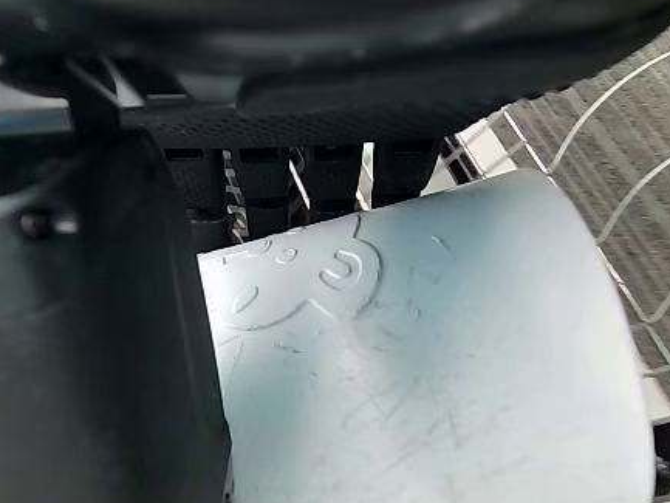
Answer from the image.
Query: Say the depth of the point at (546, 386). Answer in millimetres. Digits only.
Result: 78
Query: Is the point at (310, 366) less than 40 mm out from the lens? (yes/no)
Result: No.
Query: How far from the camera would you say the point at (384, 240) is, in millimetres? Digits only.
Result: 92
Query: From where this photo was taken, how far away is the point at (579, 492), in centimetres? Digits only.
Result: 7.7
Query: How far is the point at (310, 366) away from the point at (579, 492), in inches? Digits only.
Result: 1.9
